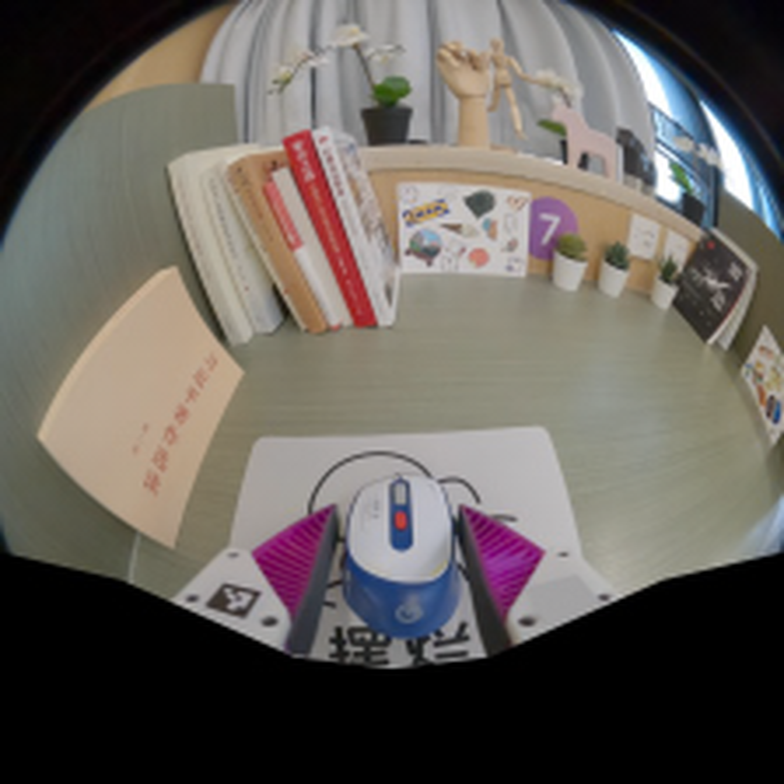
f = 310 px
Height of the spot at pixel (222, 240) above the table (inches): 5.5
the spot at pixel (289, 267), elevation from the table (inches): 3.5
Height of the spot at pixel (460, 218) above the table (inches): 3.6
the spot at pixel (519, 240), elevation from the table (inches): 2.5
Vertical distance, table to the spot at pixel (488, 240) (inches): 2.3
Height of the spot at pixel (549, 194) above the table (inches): 5.9
